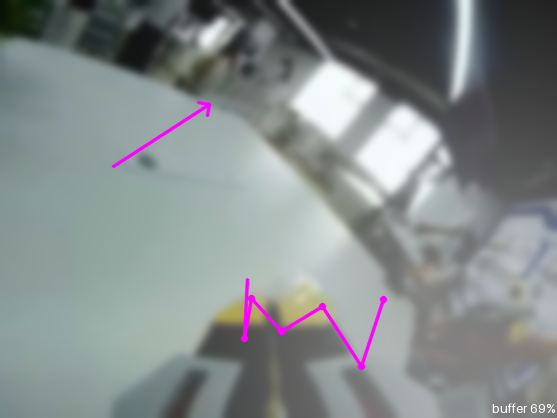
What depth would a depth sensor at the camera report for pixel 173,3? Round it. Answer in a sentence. I'd say 1.4 metres.
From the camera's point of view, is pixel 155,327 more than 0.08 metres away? Yes.
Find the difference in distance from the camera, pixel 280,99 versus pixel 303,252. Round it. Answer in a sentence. My estimate is 2.9 metres.
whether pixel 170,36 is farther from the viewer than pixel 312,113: No.
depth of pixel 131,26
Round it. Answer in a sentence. Its depth is about 1.8 metres.
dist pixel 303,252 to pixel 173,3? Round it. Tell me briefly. ~2.6 metres
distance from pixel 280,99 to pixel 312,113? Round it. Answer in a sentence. I'd say 2.0 metres.
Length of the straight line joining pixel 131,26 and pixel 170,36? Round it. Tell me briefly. approx 0.7 metres
